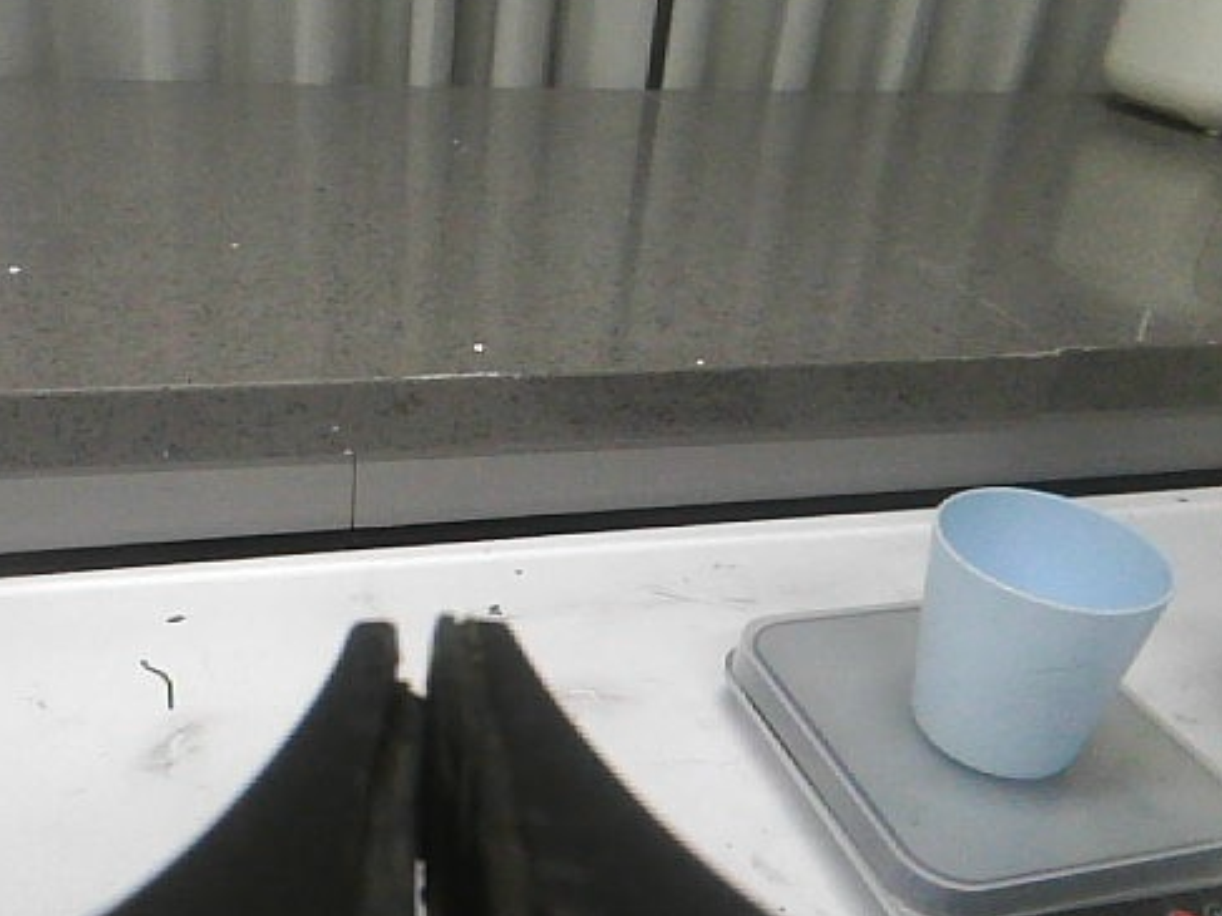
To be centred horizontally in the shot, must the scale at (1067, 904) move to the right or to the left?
Left.
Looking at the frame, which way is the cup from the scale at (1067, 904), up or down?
Up.
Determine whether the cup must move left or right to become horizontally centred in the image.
Left.
